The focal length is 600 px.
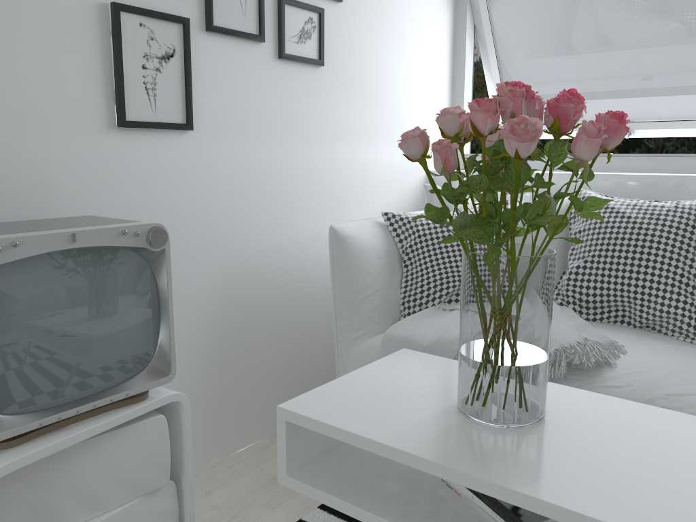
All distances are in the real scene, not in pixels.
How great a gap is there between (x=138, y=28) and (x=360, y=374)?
1055 millimetres

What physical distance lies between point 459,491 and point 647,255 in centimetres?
114

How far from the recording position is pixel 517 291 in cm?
101

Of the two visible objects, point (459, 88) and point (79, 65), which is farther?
point (459, 88)

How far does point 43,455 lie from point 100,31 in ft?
3.33

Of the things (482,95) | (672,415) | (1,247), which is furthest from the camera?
(482,95)

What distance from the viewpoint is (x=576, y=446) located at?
100cm

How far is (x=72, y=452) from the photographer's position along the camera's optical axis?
1160 millimetres

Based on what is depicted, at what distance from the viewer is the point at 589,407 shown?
115 centimetres

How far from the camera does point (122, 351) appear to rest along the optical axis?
1.22m

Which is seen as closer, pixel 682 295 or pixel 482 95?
pixel 682 295

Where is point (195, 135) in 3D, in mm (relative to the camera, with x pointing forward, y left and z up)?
(1760, 446, 366)

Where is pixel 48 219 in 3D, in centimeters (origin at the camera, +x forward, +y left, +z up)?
(128, 64, 9)

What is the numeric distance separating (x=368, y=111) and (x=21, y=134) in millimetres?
1354

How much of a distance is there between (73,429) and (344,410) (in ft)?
1.68

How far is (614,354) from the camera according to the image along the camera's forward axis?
1614mm

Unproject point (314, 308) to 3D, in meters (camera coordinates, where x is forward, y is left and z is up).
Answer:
(2.27, 0.13, -0.18)

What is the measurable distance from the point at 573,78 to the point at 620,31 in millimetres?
292

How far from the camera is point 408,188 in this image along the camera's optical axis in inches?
106

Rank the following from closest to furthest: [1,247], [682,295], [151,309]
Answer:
[1,247] < [151,309] < [682,295]

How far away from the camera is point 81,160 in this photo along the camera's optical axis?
150 cm

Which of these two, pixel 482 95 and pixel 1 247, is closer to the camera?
pixel 1 247

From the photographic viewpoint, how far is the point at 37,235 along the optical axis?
41.2 inches
